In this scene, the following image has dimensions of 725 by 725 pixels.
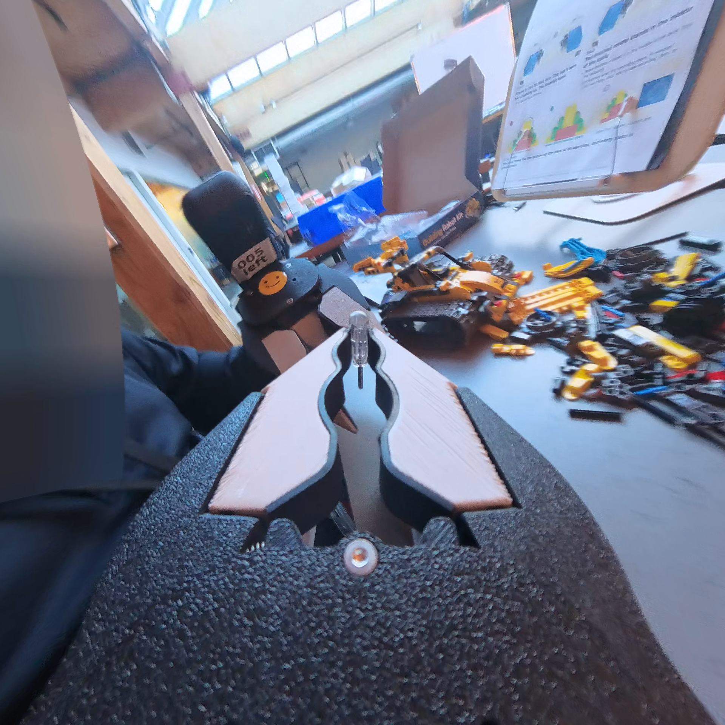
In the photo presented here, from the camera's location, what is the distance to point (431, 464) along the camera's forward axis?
2.86 inches

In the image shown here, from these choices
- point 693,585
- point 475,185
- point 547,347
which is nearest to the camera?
point 693,585

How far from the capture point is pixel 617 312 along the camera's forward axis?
0.943ft

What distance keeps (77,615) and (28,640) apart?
20 mm

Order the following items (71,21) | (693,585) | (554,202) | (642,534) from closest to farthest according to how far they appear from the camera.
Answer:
(693,585) → (642,534) → (554,202) → (71,21)

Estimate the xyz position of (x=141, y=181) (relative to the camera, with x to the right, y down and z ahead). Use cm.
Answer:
(-329.5, -269.8, 454.1)

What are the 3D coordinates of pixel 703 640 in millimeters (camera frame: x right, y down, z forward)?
(139, 113, 124)

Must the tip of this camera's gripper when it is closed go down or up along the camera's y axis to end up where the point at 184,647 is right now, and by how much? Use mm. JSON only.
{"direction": "down", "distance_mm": 53}

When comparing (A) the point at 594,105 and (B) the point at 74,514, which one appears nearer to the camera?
(B) the point at 74,514

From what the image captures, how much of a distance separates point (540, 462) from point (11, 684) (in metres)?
0.242

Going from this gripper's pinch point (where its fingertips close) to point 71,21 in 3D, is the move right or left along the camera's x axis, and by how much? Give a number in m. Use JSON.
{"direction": "left", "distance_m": 3.050}

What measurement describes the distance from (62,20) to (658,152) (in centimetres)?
552.0

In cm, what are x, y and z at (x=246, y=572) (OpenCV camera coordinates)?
(-1.9, 3.4, 4.9)

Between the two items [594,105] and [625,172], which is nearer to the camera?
[625,172]

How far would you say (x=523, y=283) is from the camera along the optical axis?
37.2 centimetres

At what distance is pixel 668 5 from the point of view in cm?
32.8

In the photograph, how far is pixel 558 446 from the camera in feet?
0.699

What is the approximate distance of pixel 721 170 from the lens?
1.374ft

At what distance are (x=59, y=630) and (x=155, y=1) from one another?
6019 millimetres

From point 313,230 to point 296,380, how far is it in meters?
1.011

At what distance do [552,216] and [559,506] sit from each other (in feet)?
2.170

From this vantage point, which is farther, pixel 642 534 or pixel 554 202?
pixel 554 202

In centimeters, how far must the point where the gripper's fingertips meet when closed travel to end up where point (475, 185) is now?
73.0

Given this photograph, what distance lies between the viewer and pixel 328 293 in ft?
0.793

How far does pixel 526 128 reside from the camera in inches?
20.21

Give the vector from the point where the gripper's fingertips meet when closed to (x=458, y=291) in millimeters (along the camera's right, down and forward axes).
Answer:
(112, -68, 199)

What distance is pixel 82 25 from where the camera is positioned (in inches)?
128.78
